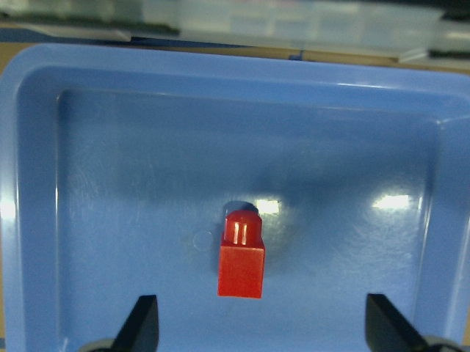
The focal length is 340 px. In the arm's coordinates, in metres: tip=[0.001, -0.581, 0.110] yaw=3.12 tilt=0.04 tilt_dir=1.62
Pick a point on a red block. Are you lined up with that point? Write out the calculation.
Red block: at (242, 247)
Going straight down, the gripper lands at: (254, 247)
Offset right in the picture ≈ -0.008 m
Offset up in the picture ≈ 0.000 m
Picture right, in the arm's axes = (cos(yaw), sin(yaw)) = (cos(3.12), sin(3.12)) = (-1.000, 0.022)
Picture up, in the arm's axes = (-sin(yaw), cos(yaw)) = (-0.022, -1.000)
Move = offset right × picture right + offset up × picture up = -0.008 × (-1.000, 0.022) + 0.000 × (-0.022, -1.000) = (0.008, 0.000) m
Goal = tip + move = (0.001, -0.581) + (0.008, 0.000) = (0.009, -0.581) m
Distance to move = √(0.008² + 0.000²) = 0.008 m
Lined up (within 0.02 m)? 0.008 < 0.02, so yes
